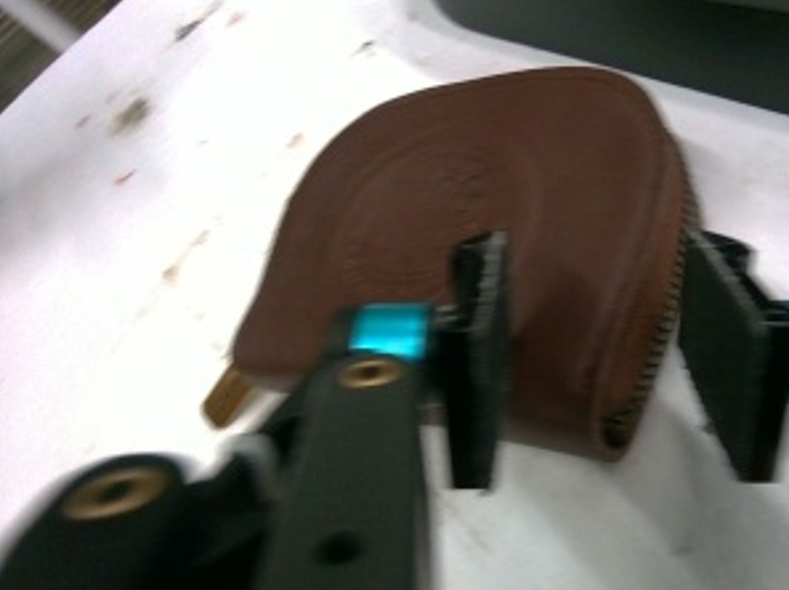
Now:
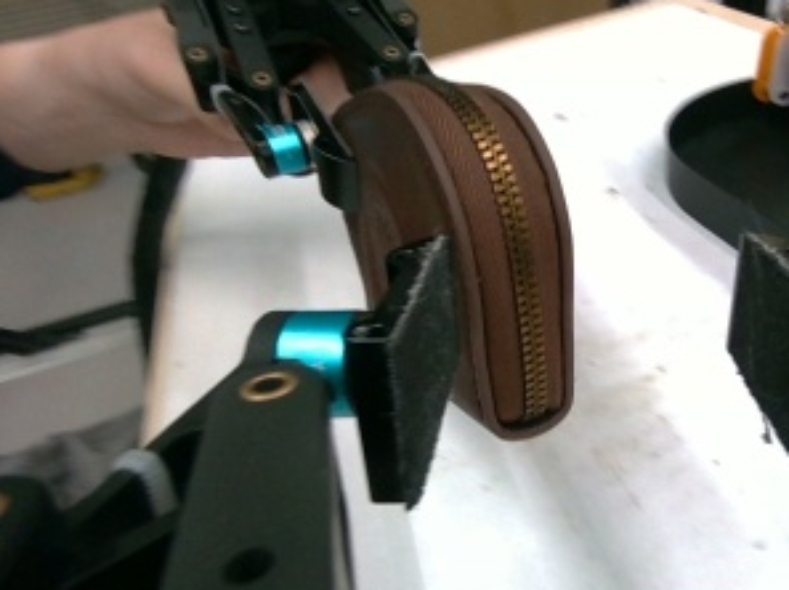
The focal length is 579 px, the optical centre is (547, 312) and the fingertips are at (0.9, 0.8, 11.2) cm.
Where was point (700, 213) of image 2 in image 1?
[488, 23]
